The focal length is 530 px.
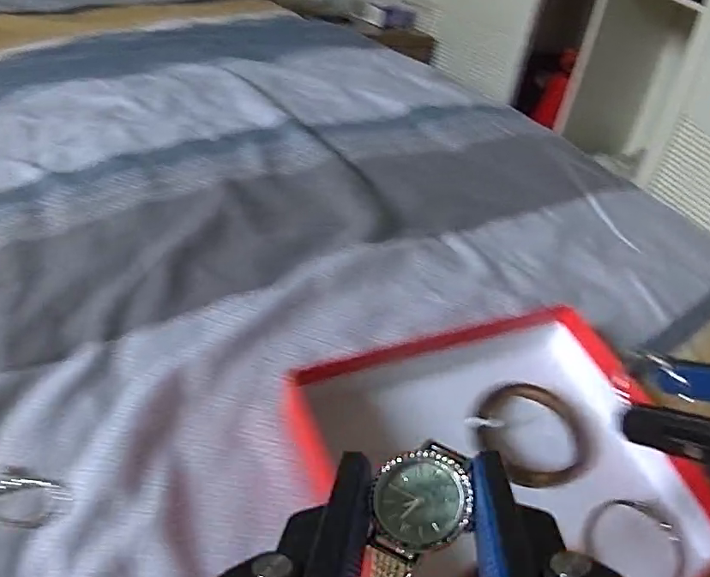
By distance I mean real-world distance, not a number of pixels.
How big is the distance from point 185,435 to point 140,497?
0.151 ft

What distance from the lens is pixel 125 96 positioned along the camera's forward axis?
0.650 metres

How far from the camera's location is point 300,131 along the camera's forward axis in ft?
1.890

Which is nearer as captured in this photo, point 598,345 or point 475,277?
point 598,345

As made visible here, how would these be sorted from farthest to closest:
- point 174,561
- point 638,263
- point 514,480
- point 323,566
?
1. point 638,263
2. point 514,480
3. point 174,561
4. point 323,566

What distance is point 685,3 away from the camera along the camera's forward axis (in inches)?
39.23

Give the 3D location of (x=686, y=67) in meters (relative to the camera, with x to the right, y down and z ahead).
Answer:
(0.783, -0.565, 1.020)

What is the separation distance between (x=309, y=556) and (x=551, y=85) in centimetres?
171.0

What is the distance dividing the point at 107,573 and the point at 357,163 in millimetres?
450

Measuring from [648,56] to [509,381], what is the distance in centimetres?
166.1

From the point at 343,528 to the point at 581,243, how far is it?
46.1 centimetres

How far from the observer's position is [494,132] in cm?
66.9

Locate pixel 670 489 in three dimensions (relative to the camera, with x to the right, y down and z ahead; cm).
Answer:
(19.9, 12.7, 27.4)

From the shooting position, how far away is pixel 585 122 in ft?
4.957

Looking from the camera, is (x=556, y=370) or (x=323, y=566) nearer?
(x=323, y=566)

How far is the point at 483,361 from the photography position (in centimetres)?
34.4

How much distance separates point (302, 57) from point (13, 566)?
0.869 meters

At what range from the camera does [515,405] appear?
1.056 ft

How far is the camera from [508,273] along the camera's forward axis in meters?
0.424

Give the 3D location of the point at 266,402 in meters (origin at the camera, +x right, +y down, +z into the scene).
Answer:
(-0.053, 0.066, 0.301)

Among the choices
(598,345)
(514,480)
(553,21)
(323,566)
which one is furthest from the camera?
(553,21)

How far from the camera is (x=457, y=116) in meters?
0.697

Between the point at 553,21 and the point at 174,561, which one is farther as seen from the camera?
the point at 553,21
